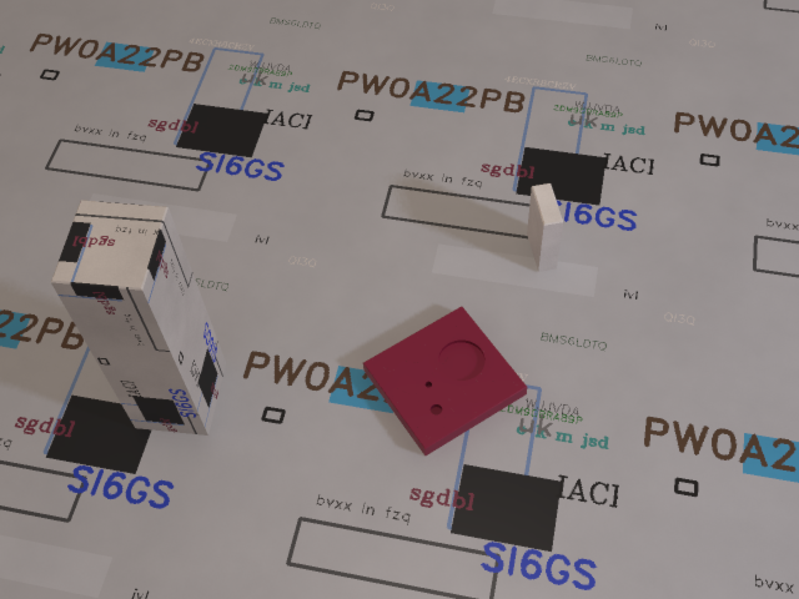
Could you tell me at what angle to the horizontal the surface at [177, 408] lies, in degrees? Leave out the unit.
90
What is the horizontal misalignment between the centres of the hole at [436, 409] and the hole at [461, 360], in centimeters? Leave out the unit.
4
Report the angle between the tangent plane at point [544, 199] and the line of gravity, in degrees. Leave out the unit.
89
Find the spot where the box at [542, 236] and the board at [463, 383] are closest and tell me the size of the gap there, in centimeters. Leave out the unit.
6
